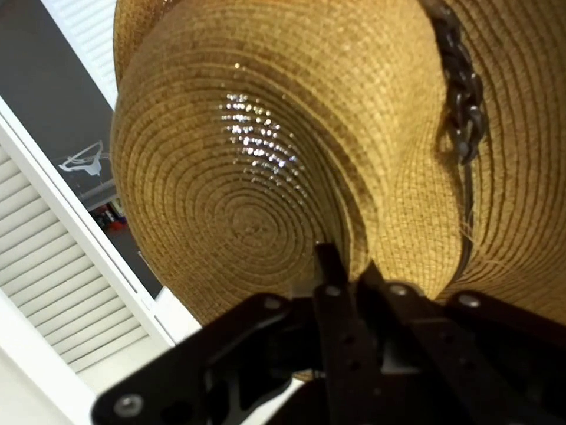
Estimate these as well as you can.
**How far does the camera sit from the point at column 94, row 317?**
1069 mm

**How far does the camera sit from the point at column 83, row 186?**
2100 mm

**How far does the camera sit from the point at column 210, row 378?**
93 mm

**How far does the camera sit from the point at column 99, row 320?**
1074 mm

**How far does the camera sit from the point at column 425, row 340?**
97 mm

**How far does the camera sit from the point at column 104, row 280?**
1041 mm

